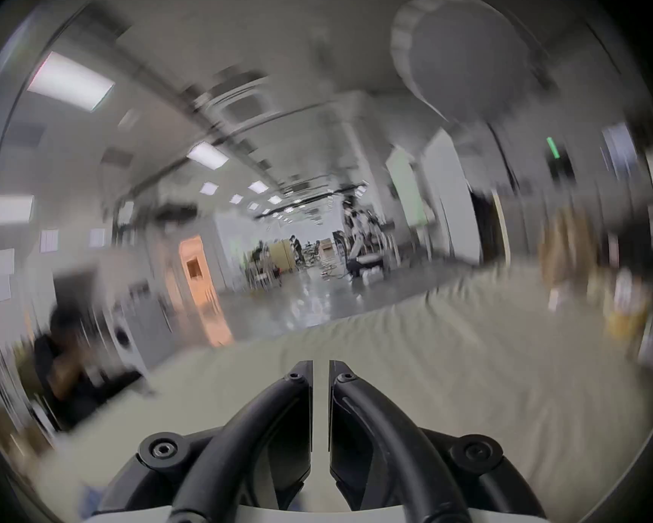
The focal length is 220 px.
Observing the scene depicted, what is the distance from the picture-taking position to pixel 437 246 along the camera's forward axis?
3634 mm

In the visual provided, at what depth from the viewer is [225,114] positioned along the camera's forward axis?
8.828 ft

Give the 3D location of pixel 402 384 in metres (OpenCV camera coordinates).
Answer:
(0.188, 0.296, 0.450)

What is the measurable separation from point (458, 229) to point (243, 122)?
3855 mm

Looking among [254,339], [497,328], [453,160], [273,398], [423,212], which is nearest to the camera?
[273,398]

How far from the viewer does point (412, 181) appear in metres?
3.68

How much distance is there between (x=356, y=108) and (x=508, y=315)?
477.2 cm

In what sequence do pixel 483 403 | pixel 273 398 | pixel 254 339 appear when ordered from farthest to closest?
1. pixel 254 339
2. pixel 483 403
3. pixel 273 398

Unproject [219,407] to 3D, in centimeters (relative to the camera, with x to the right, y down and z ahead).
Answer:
(-28.9, 39.5, 45.1)

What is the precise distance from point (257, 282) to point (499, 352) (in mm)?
5367

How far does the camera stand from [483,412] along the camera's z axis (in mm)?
277

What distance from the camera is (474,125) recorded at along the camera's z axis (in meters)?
0.94

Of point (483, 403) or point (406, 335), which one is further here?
point (406, 335)

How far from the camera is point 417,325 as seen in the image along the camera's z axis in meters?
0.73

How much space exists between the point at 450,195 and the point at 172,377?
135.69 inches

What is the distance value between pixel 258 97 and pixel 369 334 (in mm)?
3521

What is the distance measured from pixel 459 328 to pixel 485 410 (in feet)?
1.21

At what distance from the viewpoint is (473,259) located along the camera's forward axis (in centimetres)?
244.4

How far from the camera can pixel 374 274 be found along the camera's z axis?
3.58m

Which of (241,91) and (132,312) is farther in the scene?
(241,91)

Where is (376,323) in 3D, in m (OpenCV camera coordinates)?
(0.206, 0.252, 0.841)

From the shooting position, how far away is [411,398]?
39.3cm

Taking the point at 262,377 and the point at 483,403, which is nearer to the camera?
the point at 483,403
